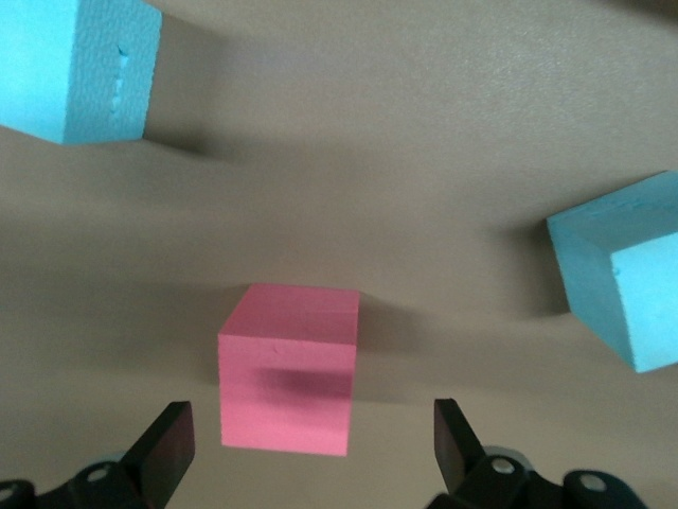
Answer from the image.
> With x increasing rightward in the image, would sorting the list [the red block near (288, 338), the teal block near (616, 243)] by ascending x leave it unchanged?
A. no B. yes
B.
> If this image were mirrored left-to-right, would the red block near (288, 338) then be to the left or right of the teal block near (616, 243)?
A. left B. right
B.
